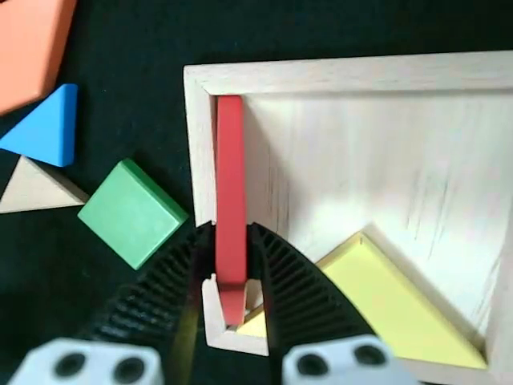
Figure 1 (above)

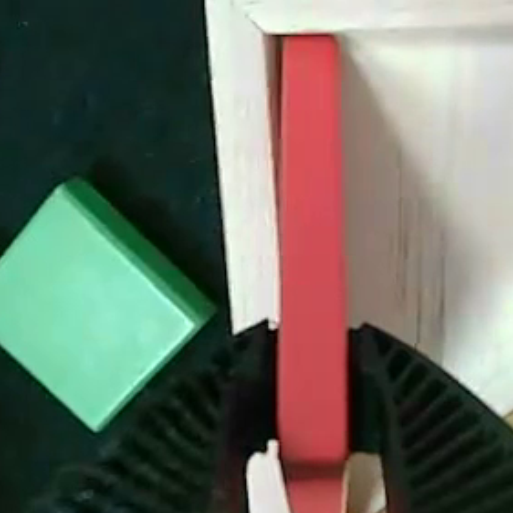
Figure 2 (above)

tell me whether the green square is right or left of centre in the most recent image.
left
